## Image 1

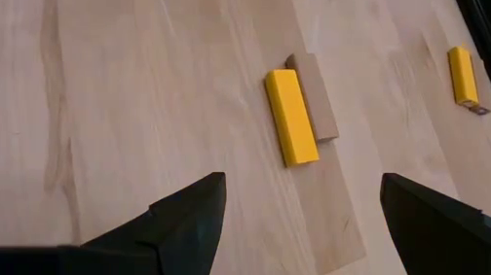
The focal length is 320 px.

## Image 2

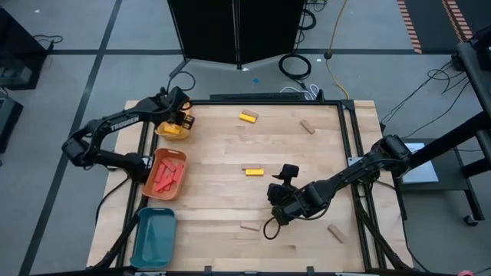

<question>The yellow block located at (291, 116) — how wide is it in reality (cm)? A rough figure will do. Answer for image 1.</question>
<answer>3 centimeters.</answer>
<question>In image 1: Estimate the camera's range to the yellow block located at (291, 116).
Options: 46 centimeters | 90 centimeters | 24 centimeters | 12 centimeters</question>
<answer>24 centimeters</answer>
